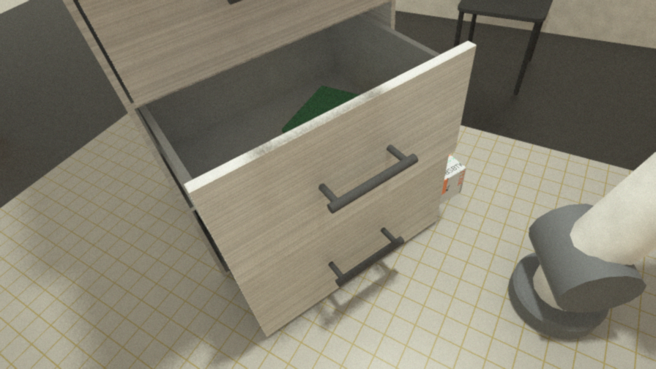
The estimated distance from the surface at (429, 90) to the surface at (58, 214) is 73.0 cm.
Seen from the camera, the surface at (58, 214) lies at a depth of 76.2 cm.
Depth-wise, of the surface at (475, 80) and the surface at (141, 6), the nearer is the surface at (141, 6).
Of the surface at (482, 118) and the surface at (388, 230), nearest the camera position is the surface at (388, 230).
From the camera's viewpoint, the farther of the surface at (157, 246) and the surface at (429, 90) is the surface at (157, 246).
